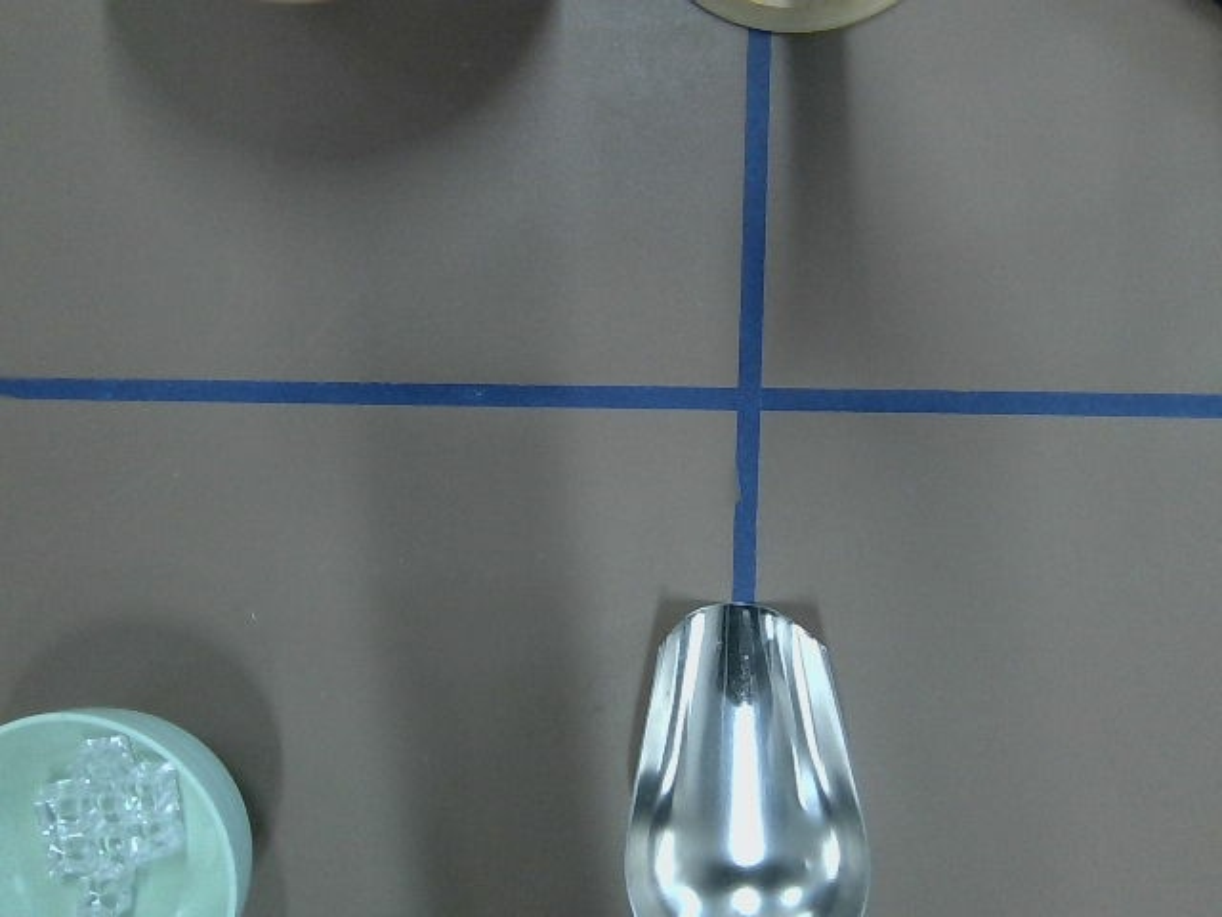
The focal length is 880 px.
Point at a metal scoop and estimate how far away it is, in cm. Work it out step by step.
Pixel: (745, 830)
Endpoints: (640, 760), (848, 760)
Apparent size = 848 - 640 = 208 px
Actual size ≈ 8.6 cm
Distance = focal length · actual size / apparent size = 880 · 8.6 / 208 = 36.4 cm
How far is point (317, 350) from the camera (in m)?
0.39
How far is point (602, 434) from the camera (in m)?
0.39
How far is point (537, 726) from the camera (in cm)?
39.0
